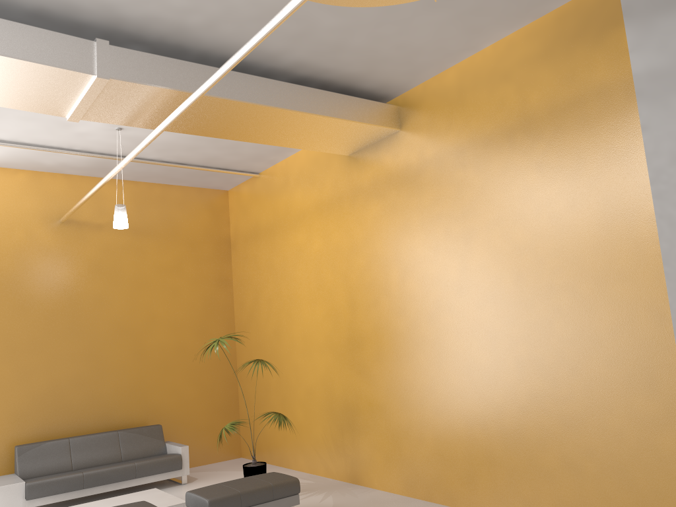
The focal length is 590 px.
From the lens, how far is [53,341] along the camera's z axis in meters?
8.18

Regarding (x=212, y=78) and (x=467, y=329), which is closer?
(x=212, y=78)

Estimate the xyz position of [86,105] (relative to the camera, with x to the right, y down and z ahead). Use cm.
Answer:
(-223, -132, 520)

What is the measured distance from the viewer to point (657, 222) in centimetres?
443

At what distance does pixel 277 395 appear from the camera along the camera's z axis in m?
8.73

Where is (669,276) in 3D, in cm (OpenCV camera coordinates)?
(247, 17, 436)

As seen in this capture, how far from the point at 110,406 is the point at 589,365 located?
6634 mm

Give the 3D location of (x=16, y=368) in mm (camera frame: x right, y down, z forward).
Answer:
(-4317, 1545, 7853)

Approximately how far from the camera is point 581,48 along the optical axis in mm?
4963

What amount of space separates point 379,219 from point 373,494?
3.17 meters

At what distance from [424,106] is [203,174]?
4.14 m

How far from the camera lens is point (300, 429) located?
822cm

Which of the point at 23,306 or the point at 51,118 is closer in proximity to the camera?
the point at 51,118

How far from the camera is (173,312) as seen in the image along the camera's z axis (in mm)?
9285

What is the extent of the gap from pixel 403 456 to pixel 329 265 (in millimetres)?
2580

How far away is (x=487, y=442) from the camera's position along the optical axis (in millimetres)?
5627

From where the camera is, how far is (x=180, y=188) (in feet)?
31.8

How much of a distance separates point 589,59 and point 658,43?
1.71 ft

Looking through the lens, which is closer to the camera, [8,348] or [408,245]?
[408,245]

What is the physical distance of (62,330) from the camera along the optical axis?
8275mm

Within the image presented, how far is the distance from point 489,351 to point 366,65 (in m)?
3.10

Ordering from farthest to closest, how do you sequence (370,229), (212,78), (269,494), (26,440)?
1. (26,440)
2. (370,229)
3. (269,494)
4. (212,78)

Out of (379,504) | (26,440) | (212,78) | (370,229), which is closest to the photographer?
(212,78)
